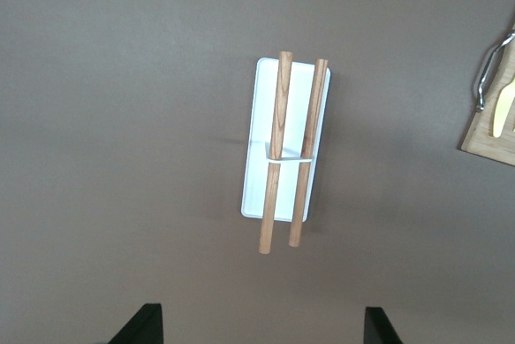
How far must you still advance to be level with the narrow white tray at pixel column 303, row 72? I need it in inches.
~13.6 in
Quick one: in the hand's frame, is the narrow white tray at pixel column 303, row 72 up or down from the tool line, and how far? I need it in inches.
Up by 8.3 in
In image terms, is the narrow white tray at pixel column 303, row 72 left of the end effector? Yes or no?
No
